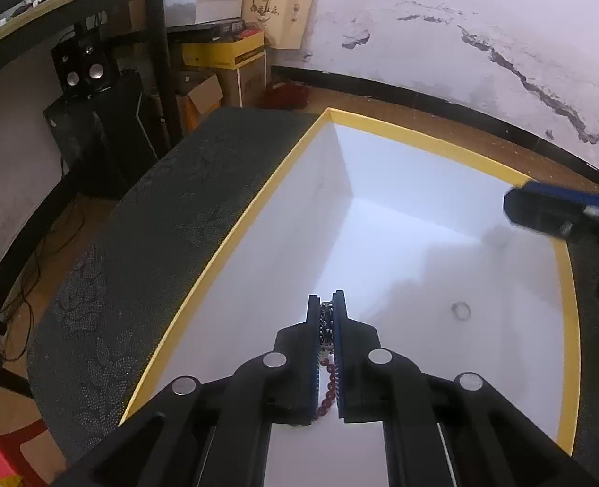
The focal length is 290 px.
Question: Less than 35 centimeters from the camera: is that where the surface at (x=406, y=349) is? (yes/no)
Answer: Yes

Question: Less than 38 centimeters from the camera: is that where the surface at (x=370, y=276) is? (yes/no)
Answer: Yes

Question: Less than 50 centimeters from the camera: is that where the surface at (x=495, y=260) is? (yes/no)
Answer: Yes

Question: Less than 44 centimeters from the camera: is that where the surface at (x=191, y=91) is? (yes/no)
Answer: No

